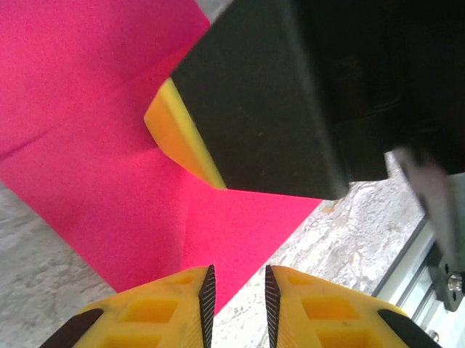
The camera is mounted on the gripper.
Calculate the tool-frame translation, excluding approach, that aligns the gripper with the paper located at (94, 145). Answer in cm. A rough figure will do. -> It's 5 centimetres left and 4 centimetres up in the gripper's frame.
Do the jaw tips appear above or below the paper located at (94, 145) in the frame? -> In the frame, the jaw tips are below the paper located at (94, 145).
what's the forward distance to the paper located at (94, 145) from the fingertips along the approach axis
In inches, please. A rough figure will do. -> Around 1 inch.
